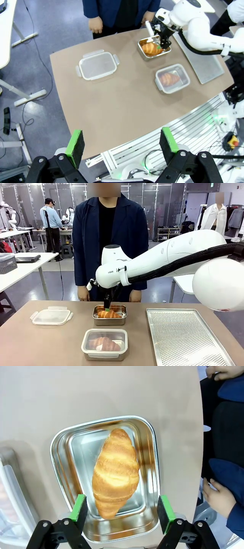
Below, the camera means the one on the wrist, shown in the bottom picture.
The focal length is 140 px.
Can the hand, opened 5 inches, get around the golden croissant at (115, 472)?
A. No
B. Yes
B.
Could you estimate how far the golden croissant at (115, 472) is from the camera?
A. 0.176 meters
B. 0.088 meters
A.
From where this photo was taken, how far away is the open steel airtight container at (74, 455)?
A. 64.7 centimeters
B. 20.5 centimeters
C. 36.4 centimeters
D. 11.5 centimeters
B.
